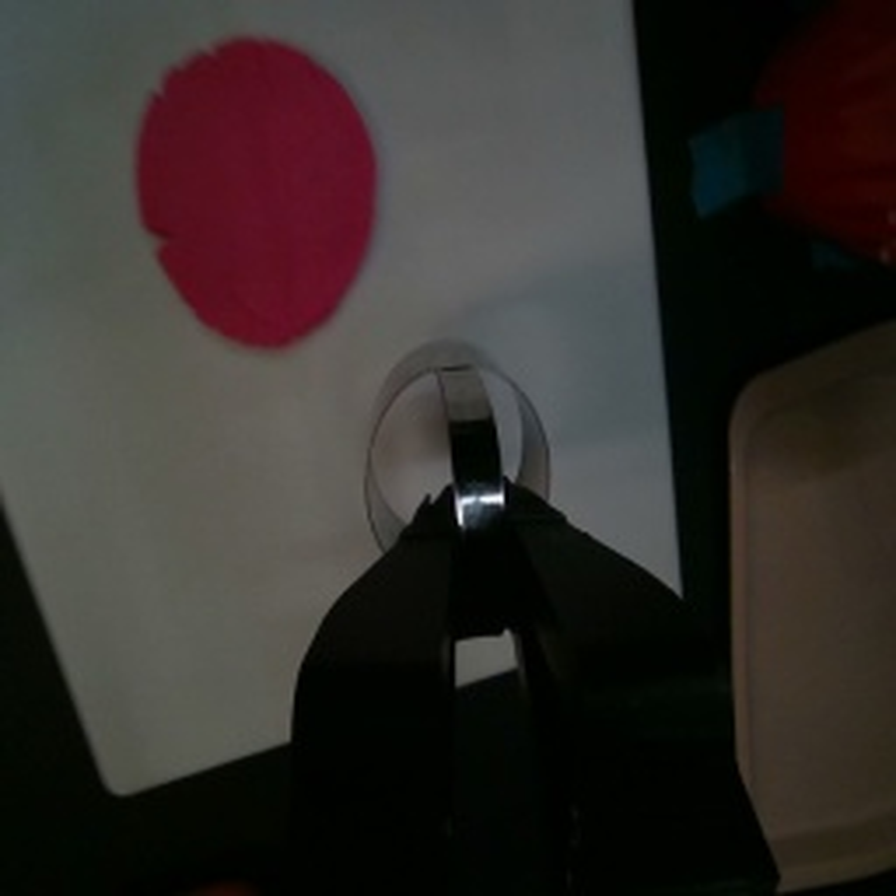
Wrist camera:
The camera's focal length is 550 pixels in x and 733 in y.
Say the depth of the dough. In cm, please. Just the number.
18.5
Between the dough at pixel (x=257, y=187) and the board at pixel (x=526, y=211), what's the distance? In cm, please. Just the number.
9.4
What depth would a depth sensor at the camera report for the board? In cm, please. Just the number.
19.8
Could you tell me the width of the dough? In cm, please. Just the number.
7.8
